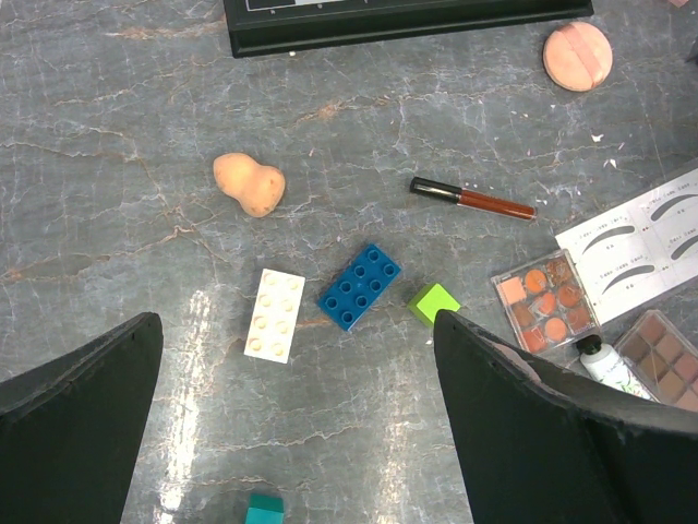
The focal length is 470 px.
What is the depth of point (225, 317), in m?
0.356
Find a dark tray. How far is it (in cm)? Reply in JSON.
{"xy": [276, 26], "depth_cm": 35.2}
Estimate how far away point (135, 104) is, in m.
0.367
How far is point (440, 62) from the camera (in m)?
0.392
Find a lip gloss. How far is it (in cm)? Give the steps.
Pixel: (469, 199)
Endpoints: (412, 183), (535, 217)
Apparent span = √((535 − 412)² + (217 − 183)²) = 128 px
Real span ≈ 10.3 cm
Distance = focal length × real span / apparent span = 470 × 10.3 / 128 = 37.8 cm
